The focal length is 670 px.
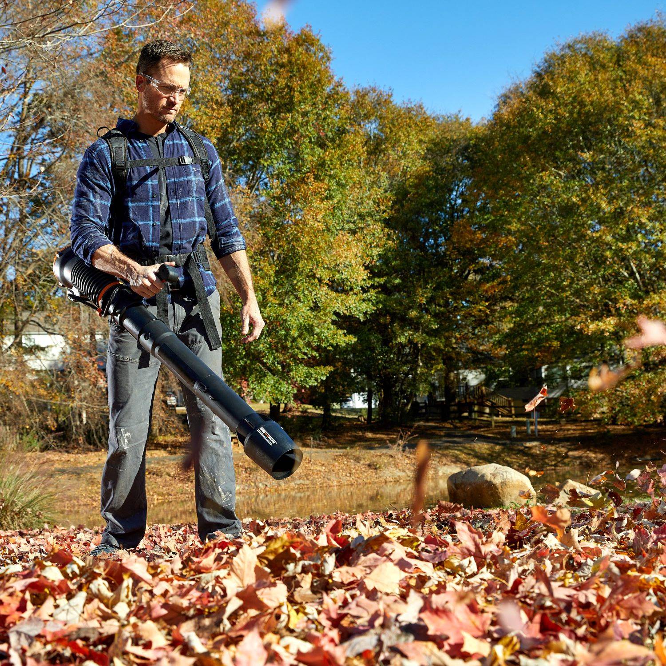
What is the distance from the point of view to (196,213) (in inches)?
130

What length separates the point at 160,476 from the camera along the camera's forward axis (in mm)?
15797

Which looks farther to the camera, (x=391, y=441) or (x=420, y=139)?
(x=420, y=139)

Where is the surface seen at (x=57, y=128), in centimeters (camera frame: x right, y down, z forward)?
(-535, -396, 1290)

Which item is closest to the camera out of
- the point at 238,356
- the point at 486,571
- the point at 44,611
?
the point at 44,611

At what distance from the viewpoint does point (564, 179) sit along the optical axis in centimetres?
1966

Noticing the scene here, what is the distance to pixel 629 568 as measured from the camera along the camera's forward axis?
2.09 meters

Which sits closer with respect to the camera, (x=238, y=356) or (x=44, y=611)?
(x=44, y=611)

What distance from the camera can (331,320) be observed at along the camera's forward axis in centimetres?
2158

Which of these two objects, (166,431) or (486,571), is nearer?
(486,571)

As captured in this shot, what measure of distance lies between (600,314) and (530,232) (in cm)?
295

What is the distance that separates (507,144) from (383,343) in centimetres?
823

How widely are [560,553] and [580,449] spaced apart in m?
18.1

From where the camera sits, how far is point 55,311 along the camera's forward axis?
14.3 m

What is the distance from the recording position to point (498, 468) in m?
9.66

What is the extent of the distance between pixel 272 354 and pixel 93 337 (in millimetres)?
5469

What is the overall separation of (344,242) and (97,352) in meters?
8.37

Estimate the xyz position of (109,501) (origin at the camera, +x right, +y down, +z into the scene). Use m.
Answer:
(-1.06, 0.80, 3.16)

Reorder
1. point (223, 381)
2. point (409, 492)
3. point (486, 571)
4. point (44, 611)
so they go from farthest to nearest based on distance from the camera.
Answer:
point (409, 492) > point (223, 381) > point (486, 571) > point (44, 611)

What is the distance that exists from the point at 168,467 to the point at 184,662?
15539 mm

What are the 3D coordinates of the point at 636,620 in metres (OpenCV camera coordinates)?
(0.74, 0.70, 1.62)

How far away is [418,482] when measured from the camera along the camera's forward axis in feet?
7.93

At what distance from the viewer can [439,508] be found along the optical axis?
16.4ft
